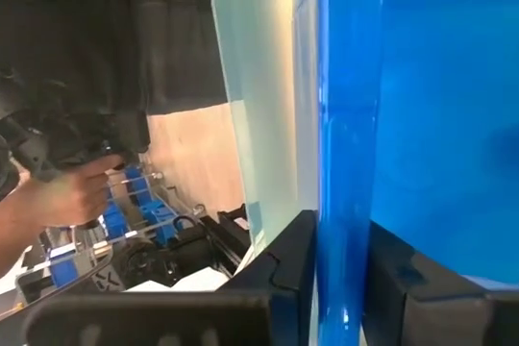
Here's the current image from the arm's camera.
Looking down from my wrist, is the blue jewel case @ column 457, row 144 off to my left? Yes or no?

no

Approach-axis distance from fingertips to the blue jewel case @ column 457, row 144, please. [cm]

4.7 centimeters

